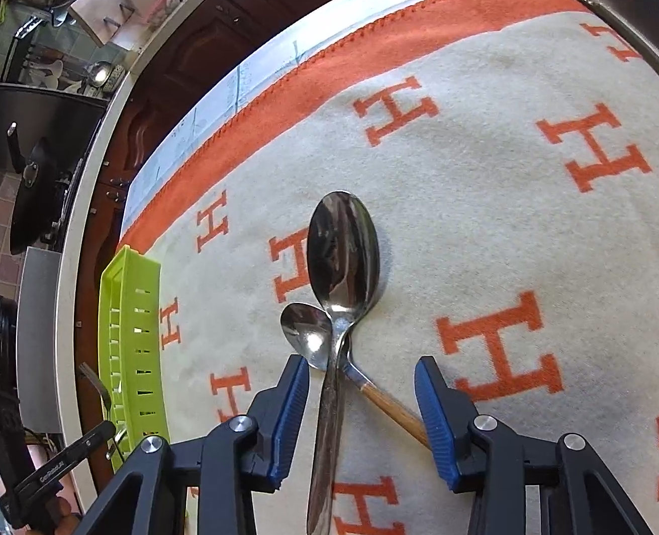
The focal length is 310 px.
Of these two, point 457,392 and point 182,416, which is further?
point 182,416

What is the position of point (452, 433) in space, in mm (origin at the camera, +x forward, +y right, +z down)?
(67, 31, 43)

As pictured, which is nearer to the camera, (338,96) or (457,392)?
(457,392)

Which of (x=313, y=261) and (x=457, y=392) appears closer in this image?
(x=457, y=392)

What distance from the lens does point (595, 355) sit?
0.09 metres

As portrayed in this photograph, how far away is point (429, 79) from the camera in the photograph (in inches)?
6.28

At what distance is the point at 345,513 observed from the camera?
0.13 m

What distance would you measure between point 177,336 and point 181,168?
20.0 centimetres

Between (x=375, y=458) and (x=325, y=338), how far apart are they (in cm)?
6.8

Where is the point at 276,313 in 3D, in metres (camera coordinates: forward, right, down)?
(0.189, -0.033, 0.028)

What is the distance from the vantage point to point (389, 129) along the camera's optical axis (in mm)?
169

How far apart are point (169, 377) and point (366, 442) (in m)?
0.22

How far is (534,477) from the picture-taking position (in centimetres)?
5.3

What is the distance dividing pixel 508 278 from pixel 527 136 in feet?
0.24

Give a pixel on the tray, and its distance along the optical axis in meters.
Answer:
(137, 328), 0.266 meters

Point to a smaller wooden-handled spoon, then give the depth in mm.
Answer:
(308,330), 159 mm

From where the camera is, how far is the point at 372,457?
133 mm

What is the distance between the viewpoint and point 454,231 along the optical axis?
13.5cm

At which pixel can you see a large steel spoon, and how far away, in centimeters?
(343, 258), 14.3 centimeters

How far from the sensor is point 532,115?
0.392 ft

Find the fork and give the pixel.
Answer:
(97, 385)
